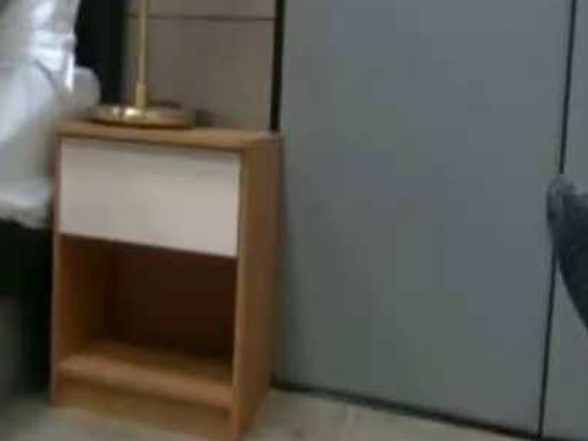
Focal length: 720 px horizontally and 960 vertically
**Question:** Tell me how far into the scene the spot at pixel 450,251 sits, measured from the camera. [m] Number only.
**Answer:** 1.50

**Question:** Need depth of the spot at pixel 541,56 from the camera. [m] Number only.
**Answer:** 1.44

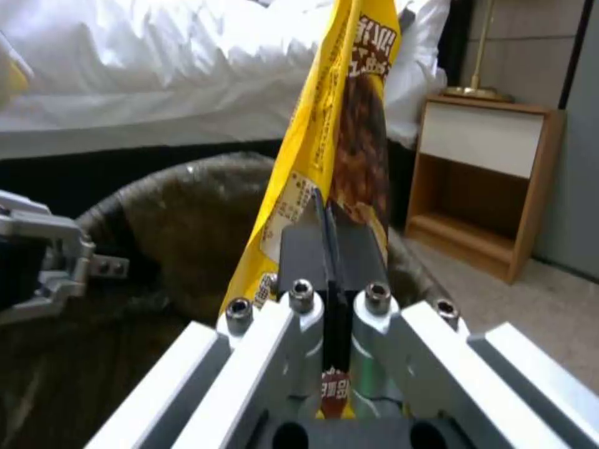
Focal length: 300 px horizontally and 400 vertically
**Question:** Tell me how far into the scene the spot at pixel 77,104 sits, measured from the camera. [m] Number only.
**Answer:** 0.47

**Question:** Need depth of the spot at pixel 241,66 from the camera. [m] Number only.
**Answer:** 0.61

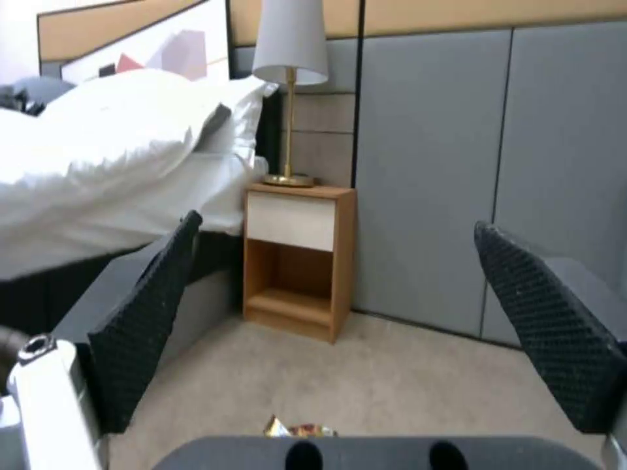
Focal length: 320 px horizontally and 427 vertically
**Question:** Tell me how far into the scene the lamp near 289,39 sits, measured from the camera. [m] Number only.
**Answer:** 1.17

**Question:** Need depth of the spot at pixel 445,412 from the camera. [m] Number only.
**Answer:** 0.90

